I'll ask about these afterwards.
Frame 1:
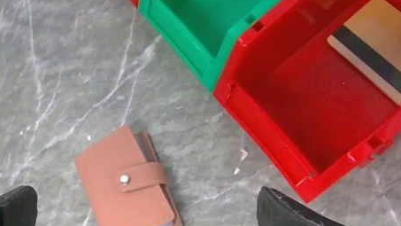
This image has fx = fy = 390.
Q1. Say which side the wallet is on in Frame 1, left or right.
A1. left

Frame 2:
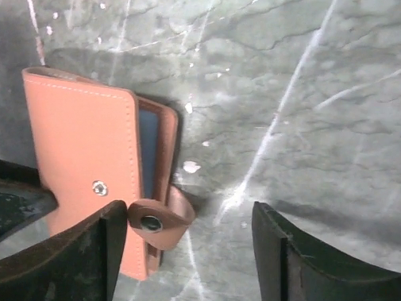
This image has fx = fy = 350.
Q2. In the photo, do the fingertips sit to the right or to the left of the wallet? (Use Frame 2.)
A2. right

